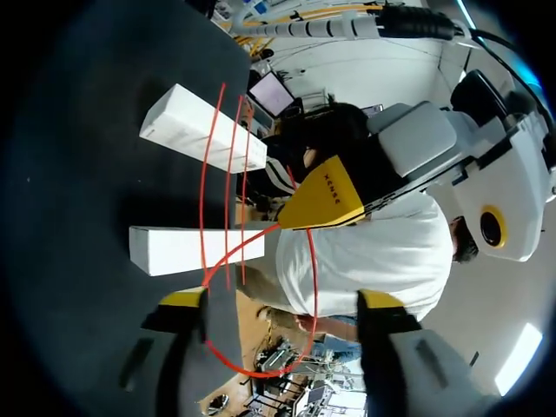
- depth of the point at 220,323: 41.8 cm
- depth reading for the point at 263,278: 63.7 cm
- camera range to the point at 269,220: 217.5 cm
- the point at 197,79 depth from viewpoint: 33.7 cm
